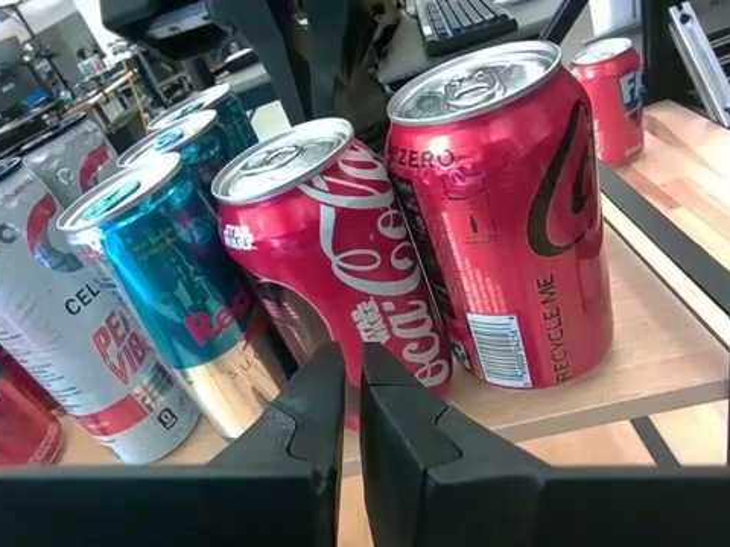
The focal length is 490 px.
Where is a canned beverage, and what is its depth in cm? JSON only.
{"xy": [488, 143], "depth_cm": 13.9}
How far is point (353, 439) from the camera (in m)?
0.091
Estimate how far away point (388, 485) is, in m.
0.073
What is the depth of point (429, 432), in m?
0.065
